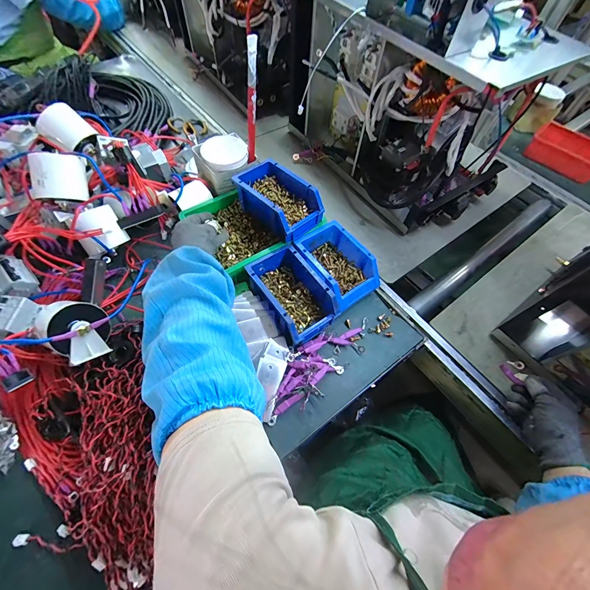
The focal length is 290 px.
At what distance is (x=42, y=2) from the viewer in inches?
37.95

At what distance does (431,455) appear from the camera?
0.523m

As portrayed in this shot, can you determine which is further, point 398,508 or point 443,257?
point 443,257

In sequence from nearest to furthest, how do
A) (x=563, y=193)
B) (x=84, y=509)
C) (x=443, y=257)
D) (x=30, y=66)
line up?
(x=84, y=509) → (x=563, y=193) → (x=30, y=66) → (x=443, y=257)

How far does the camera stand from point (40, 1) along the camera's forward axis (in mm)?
960

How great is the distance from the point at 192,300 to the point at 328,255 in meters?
0.326

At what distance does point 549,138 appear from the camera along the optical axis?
0.796 meters

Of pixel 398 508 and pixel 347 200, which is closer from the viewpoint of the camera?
pixel 398 508

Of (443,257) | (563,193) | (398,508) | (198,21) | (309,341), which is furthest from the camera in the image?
(443,257)

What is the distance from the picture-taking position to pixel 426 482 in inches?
19.89

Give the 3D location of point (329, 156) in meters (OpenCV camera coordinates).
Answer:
(0.093, -0.376, 0.788)

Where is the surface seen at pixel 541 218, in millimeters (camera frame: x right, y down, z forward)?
(671, -210, 791)

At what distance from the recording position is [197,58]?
100.7cm

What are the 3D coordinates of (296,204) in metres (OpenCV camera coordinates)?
(0.002, -0.179, 0.572)

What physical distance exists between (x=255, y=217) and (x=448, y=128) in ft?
1.555

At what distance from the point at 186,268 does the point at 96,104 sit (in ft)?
2.413

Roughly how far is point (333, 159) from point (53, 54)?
125.1cm

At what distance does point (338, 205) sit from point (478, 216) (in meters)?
0.368

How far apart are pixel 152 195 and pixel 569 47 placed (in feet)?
2.628

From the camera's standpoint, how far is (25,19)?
973 millimetres

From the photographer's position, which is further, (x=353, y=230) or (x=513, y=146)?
(x=513, y=146)

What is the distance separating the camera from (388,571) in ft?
0.569

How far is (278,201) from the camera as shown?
58.0 centimetres
